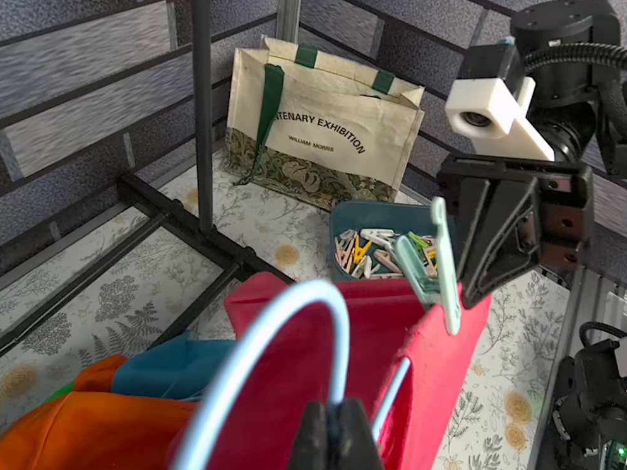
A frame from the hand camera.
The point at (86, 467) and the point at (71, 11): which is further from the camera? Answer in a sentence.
When the point at (86, 467) and the point at (71, 11) are compared by camera distance, the farther is the point at (71, 11).
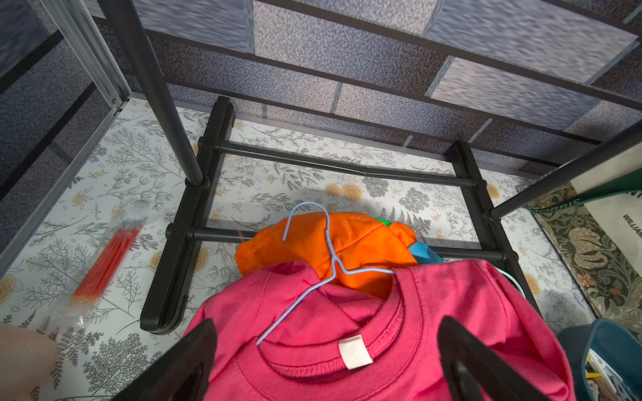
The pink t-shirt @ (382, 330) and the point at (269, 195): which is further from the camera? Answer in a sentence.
When the pink t-shirt @ (382, 330) and the point at (269, 195) are compared by camera distance, the farther is the point at (269, 195).
